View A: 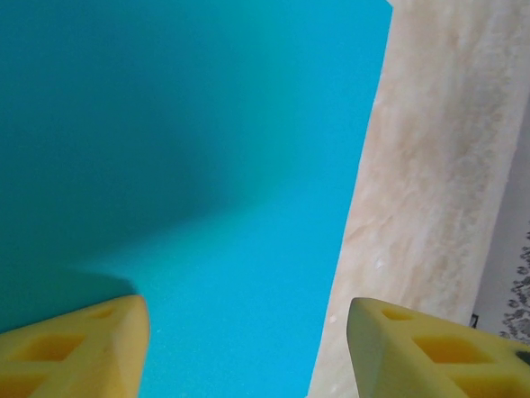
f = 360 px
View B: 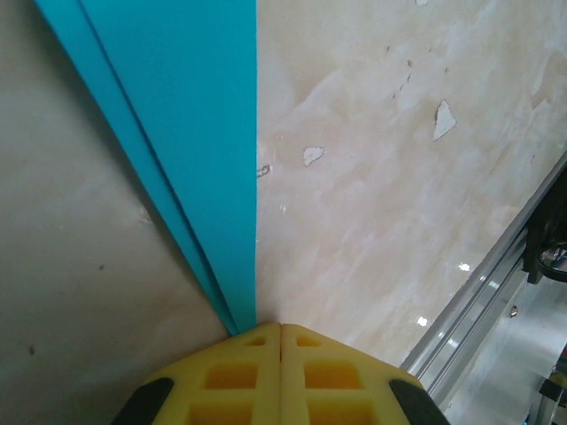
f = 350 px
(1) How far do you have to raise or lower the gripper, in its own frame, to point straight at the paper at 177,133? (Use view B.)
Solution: Up: 2.3 in
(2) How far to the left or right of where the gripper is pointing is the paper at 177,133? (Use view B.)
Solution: Left: 0.7 in
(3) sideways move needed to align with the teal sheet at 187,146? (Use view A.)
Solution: Left: 0.6 in
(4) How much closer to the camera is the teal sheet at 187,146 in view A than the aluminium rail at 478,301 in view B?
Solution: 4.5 in
